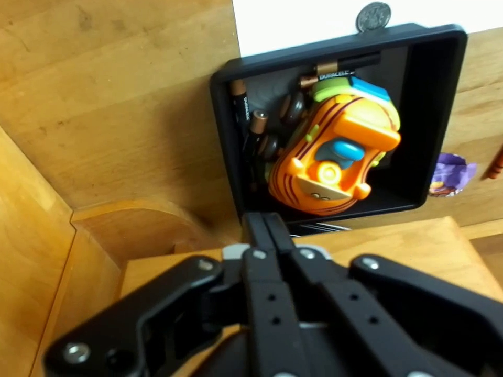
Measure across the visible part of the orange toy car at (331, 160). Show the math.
Physical span ~ 10.8 cm
Edge pixels: (304, 211), (370, 92)
Apparent span = sqrt((370 - 304)**2 + (211 - 92)**2) = 136 px
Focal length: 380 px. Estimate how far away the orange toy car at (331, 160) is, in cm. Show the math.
Distance from the camera = focal length * physical span / apparent span = 380 * 10.8 / 136 = 30.2 cm
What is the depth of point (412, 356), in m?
0.075
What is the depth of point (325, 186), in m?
0.297
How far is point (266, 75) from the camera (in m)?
0.315
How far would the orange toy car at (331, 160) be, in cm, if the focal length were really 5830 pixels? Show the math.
Distance from the camera = focal length * physical span / apparent span = 5830 * 10.8 / 136 = 463.0 cm
